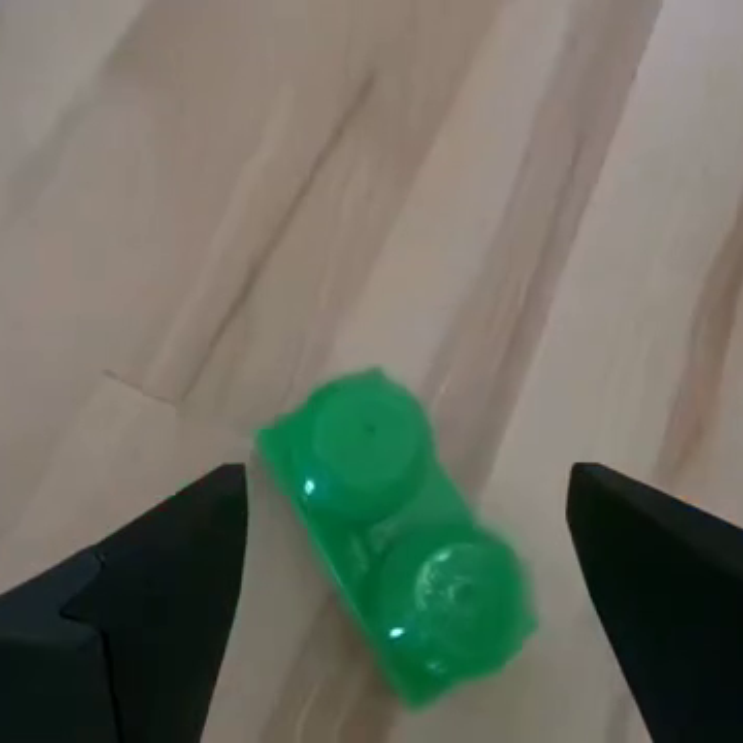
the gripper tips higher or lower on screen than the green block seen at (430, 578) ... higher
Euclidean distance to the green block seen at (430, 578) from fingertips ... 2 cm
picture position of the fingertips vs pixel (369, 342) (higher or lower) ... lower
